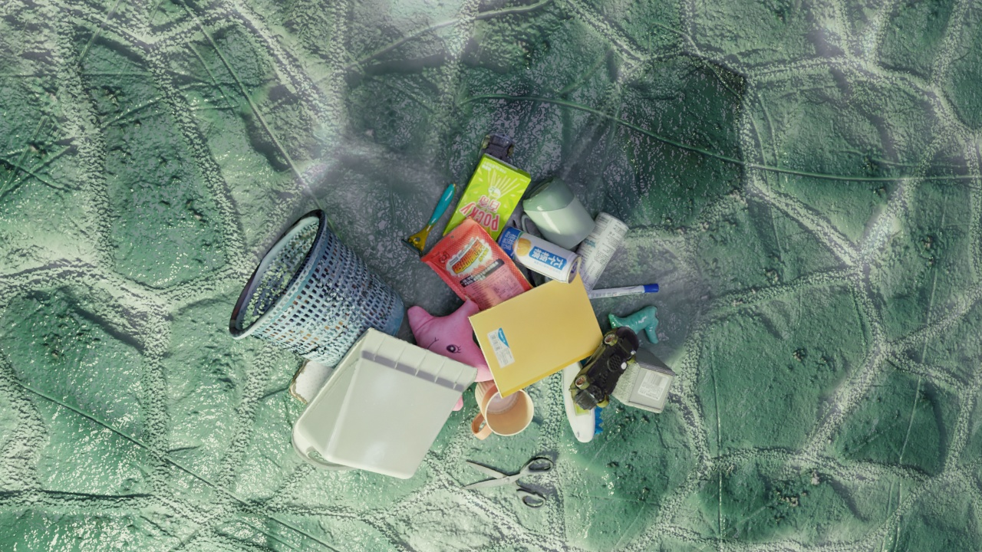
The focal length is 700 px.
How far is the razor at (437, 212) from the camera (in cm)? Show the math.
Edge pixels: (455, 186), (407, 245)
True size parallel to the image plane ≈ 12.6 cm
Size in the image = √((455 - 407)² + (245 - 186)²) = 76 px
Depth = focal length × true size / size in the image = 700 × 12.6 / 76 = 116.1 cm
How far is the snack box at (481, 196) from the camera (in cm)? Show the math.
Edge pixels: (485, 154), (443, 235)
True size parallel to the image plane ≈ 15.0 cm
Size in the image = √((485 - 443)² + (235 - 154)²) = 91 px
Depth = focal length × true size / size in the image = 700 × 15.0 / 91 = 115.4 cm
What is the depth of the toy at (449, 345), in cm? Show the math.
Edge pixels: (467, 300), (482, 382)
True size parallel to the image plane ≈ 14.0 cm
Size in the image = √((482 - 467)² + (382 - 300)²) = 83 px
Depth = focal length × true size / size in the image = 700 × 14.0 / 83 = 118.1 cm
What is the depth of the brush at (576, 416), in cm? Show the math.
Edge pixels: (585, 299), (582, 442)
True size parallel to the image plane ≈ 24.7 cm
Size in the image = √((585 - 582)² + (442 - 299)²) = 143 px
Depth = focal length × true size / size in the image = 700 × 24.7 / 143 = 120.9 cm
